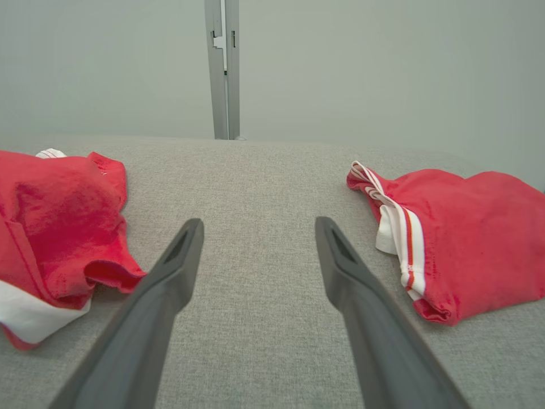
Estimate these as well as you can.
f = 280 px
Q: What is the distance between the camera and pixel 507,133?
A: 791 mm.
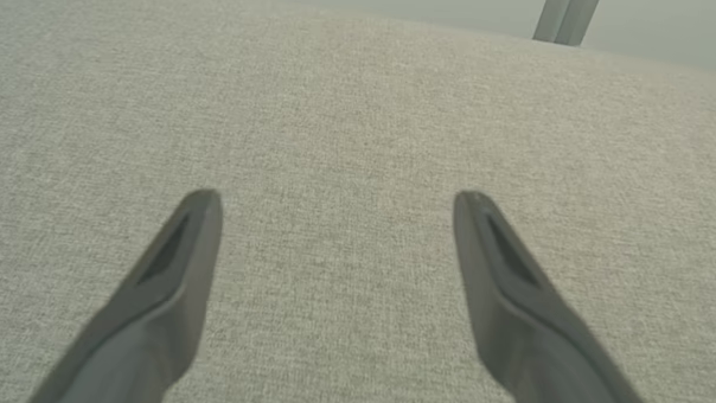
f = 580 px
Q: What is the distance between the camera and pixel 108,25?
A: 366 mm.
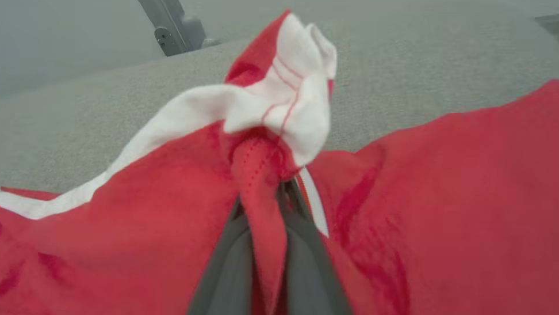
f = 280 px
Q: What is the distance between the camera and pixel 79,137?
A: 266 mm.
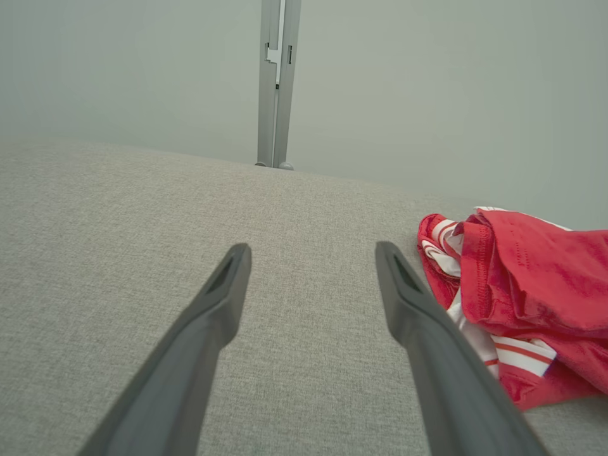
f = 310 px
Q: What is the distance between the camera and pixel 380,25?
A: 627 mm.
